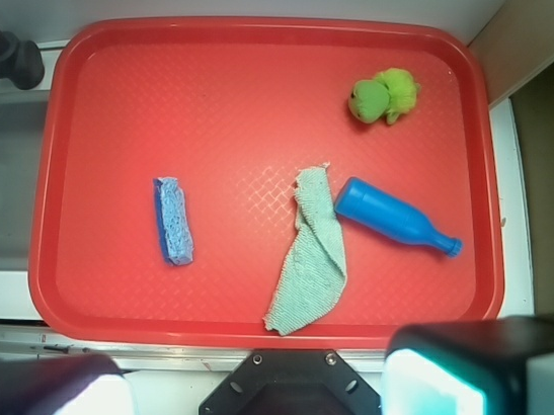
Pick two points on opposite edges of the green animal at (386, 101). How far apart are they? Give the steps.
Physical size ≈ 4.4 cm
Endpoints: (376, 76), (394, 121)
Size in the image = √((394 − 376)² + (121 − 76)²) = 48 px
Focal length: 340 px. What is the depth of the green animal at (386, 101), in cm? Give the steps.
Depth = focal length × physical size / size in the image = 340 × 4.4 / 48 = 31.2 cm
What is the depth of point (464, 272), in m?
0.28
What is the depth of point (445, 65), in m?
0.31
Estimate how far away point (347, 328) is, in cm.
26.4
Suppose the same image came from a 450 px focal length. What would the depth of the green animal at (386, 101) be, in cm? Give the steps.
Depth = focal length × physical size / size in the image = 450 × 4.4 / 48 = 41.3 cm
